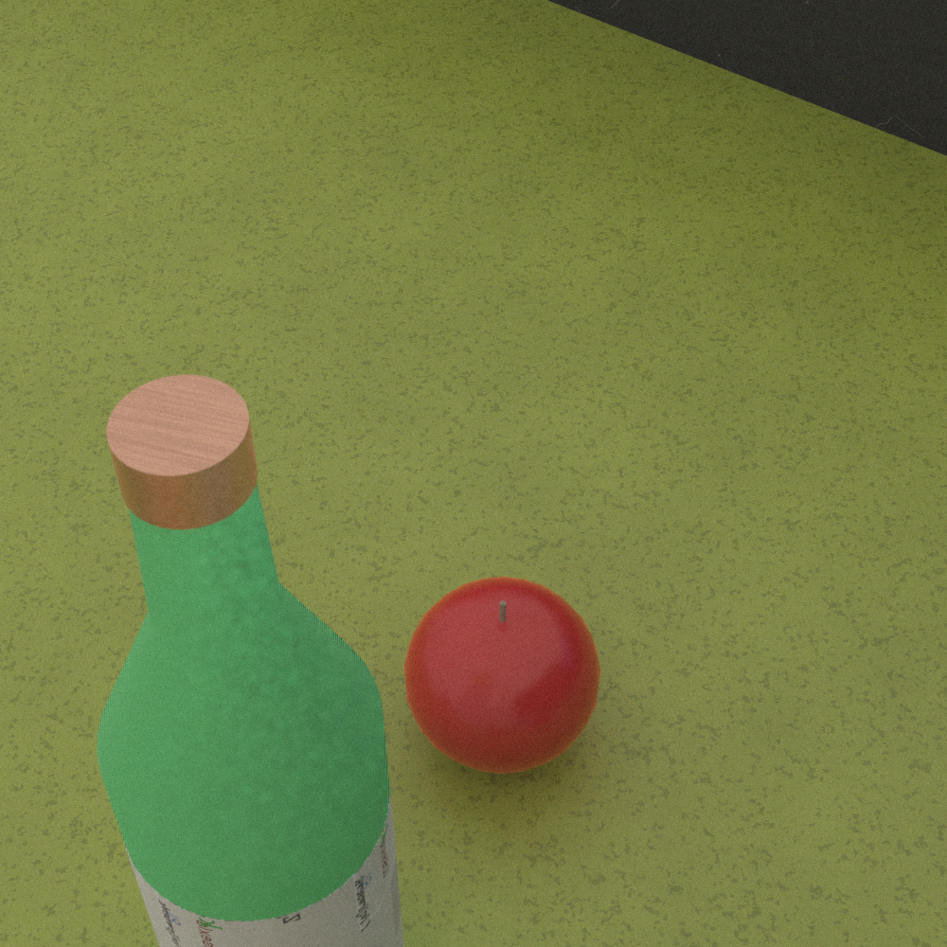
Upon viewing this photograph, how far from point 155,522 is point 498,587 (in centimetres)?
27.8

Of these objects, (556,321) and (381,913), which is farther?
(556,321)

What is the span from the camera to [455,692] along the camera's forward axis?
1.879 feet

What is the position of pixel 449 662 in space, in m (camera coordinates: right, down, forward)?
(-0.009, 0.070, 0.576)

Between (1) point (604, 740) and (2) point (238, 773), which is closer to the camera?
(2) point (238, 773)

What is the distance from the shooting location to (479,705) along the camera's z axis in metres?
0.570

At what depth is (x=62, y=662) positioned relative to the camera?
2.147 feet

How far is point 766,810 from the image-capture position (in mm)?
605

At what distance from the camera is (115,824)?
60.2 cm

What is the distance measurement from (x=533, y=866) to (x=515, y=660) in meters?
0.083

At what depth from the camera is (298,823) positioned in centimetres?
38.9

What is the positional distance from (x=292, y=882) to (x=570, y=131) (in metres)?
0.602

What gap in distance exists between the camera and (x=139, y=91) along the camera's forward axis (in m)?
0.941

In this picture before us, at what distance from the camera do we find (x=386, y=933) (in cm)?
47.0

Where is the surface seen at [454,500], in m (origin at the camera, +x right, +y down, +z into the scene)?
(-0.009, 0.012, 0.715)

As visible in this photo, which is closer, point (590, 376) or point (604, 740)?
point (604, 740)

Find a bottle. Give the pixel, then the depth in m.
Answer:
(237, 706), 0.370 m

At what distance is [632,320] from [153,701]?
18.55 inches
